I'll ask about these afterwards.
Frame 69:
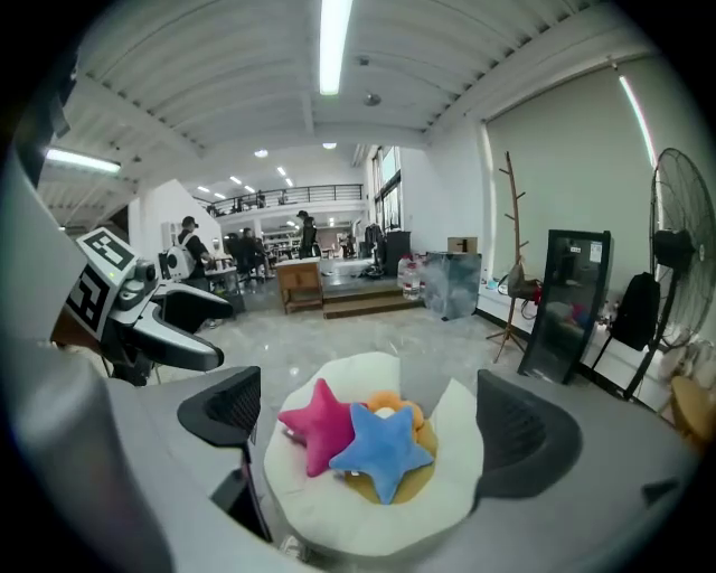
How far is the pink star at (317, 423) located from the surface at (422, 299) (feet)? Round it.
8
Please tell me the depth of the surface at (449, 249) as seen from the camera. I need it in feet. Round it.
8
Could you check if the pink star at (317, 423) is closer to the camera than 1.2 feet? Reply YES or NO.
NO
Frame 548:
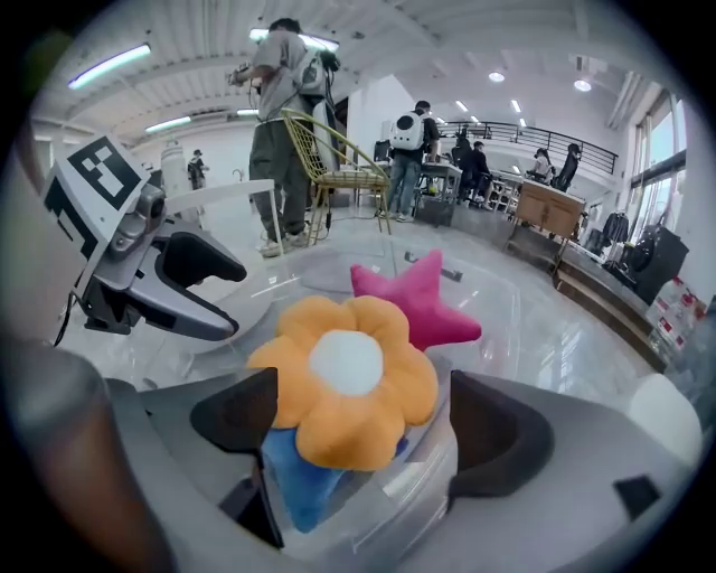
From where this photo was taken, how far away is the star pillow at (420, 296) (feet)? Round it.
1
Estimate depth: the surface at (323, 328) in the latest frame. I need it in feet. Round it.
1
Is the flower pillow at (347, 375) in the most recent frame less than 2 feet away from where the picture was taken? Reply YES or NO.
YES
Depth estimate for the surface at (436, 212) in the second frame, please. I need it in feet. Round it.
7
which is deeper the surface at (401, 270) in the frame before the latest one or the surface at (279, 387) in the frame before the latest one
surface at (401, 270) in the frame before the latest one
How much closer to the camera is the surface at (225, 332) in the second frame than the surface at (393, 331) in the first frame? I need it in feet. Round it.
6
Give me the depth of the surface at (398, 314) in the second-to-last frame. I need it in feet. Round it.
8
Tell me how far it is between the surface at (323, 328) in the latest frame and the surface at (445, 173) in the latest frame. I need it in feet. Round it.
7
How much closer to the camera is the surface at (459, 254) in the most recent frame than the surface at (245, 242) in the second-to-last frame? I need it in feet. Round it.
6
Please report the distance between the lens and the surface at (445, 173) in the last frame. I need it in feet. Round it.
6
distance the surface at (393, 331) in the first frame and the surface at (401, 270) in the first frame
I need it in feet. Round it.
4
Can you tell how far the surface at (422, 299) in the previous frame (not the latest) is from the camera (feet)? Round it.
8
